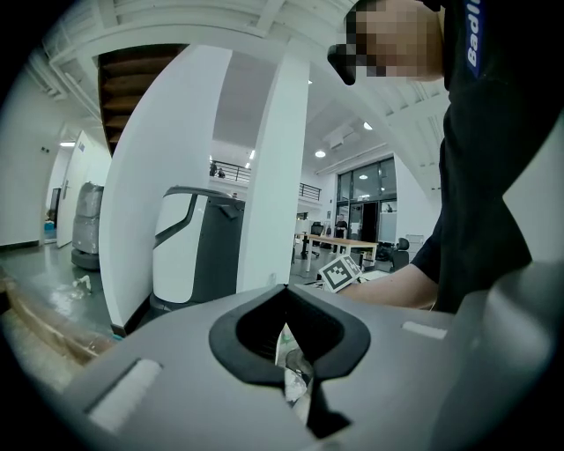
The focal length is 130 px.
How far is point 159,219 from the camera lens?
2.327ft

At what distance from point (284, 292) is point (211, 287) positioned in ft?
3.002

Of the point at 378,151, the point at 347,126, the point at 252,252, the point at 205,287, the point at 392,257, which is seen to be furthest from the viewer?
the point at 378,151

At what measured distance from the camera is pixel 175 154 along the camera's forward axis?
3.608 ft

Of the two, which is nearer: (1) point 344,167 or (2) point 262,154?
(2) point 262,154

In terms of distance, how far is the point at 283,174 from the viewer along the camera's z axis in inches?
21.92

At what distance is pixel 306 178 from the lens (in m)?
6.551

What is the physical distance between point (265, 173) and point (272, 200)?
0.113 metres

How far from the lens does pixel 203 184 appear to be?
300.3 cm

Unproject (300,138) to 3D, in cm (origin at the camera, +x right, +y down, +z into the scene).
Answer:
(8.7, -40.7, 59.9)

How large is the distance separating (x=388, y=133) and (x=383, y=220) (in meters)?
4.466

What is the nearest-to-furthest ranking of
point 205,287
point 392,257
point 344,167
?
1. point 205,287
2. point 392,257
3. point 344,167

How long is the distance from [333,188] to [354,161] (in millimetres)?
1651

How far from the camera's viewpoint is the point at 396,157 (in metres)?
4.048

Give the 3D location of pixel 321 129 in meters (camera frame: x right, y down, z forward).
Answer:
(1.485, -3.595, 4.516)

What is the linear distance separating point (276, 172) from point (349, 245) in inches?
67.08

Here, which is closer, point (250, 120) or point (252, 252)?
point (252, 252)

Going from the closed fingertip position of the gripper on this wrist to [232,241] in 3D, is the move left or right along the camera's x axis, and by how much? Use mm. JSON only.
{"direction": "left", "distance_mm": 359}

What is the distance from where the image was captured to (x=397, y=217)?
13.089ft

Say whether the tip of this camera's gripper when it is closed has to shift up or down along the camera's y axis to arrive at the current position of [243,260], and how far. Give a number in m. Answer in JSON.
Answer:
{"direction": "down", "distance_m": 0.111}

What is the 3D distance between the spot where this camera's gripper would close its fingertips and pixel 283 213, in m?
0.455

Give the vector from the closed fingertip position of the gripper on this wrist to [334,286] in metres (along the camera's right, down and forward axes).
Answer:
(0.109, 0.099, 0.164)

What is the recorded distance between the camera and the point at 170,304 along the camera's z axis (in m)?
0.645

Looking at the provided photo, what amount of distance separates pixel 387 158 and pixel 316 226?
4.457 m

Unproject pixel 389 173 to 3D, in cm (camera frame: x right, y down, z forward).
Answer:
(448.0, -198.6, 452.7)

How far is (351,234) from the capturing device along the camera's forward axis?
5919 mm
